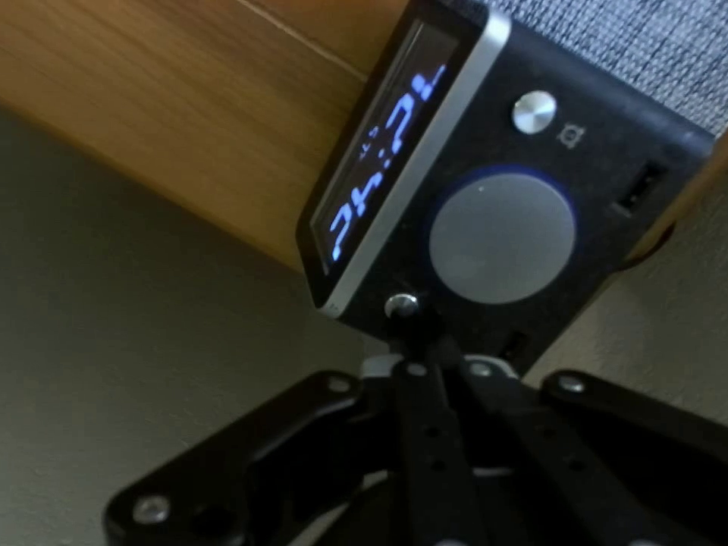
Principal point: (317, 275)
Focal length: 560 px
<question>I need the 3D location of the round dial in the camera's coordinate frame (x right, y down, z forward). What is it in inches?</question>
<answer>(2.0, -0.3, 6.1)</answer>
